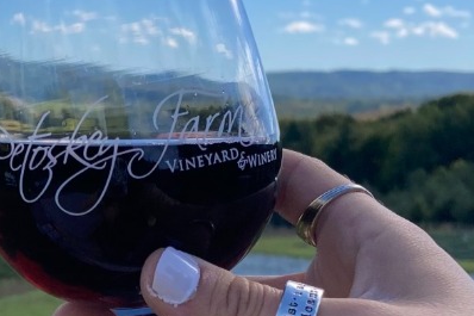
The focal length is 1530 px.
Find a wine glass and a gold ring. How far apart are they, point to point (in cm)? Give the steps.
Wine glass: at (116, 190), depth ≈ 32.6 cm
Gold ring: at (317, 210), depth ≈ 41.6 cm
Difference in the image plane ≈ 6.0 cm
Depth difference = 41.6 − 32.6 = 9.0 cm
Distance = √(difference in the image plane² + depth difference²) = √(6.0² + 9.0²) = 10.8 cm
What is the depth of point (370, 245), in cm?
39.0
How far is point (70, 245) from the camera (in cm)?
33.4
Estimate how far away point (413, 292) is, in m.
0.36
